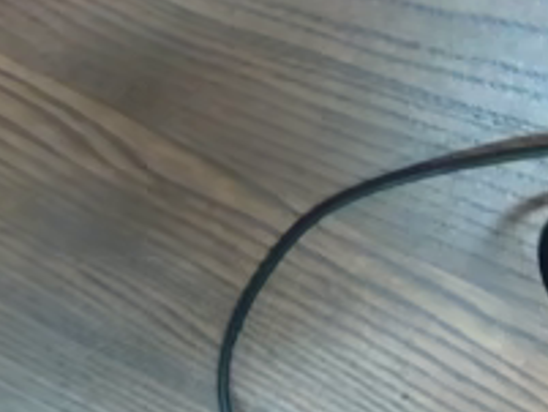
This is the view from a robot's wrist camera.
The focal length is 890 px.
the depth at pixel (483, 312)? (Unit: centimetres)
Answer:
30 cm
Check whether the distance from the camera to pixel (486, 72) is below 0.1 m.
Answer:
no
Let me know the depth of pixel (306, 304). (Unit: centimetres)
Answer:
30 cm
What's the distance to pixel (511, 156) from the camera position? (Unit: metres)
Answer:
0.29 m
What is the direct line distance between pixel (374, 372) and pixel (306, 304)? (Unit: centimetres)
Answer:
3 cm
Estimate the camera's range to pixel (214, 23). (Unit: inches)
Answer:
12 in
